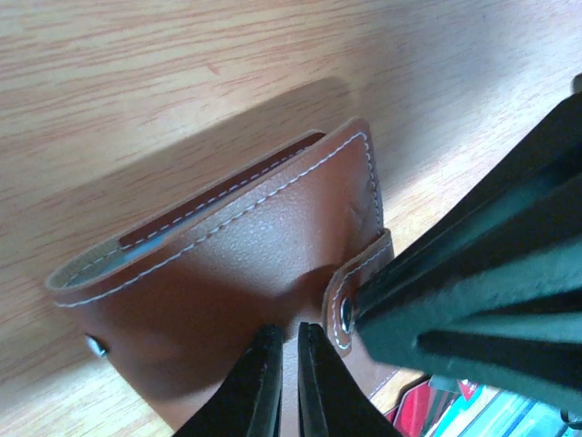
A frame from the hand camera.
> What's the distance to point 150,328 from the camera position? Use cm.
Around 7.5 centimeters
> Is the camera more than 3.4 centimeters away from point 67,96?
Yes
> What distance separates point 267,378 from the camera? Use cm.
Around 6.9 centimeters
